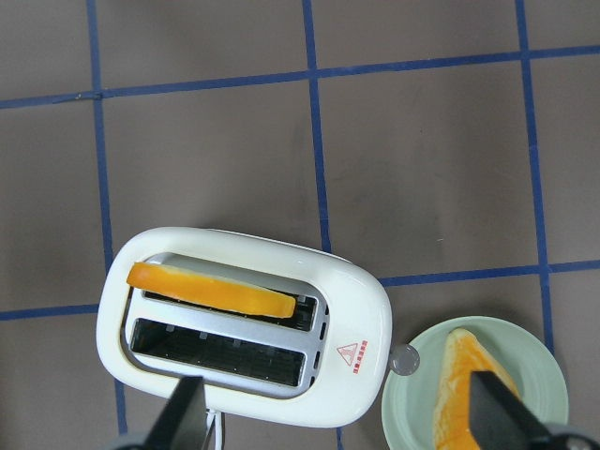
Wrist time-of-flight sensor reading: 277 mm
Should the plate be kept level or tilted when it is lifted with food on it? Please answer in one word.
Level
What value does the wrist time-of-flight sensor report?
The wrist time-of-flight sensor reports 277 mm.
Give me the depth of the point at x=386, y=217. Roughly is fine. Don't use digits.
Forty-nine centimetres
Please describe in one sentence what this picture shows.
The picture shows a white two-slot toaster holding a yellow-orange slice in one slot, beside a pale green plate bearing another such piece, on a brownish-grey tiled surface with blue lines, with dark gripper fingers at the lower edge.
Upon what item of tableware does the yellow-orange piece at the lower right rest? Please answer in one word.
Plate
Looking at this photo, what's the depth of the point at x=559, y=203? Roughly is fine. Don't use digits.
Forty-eight centimetres
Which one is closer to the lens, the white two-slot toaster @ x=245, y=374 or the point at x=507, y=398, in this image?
The point at x=507, y=398
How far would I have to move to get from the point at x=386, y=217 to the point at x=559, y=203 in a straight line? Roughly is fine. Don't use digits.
Nineteen centimetres
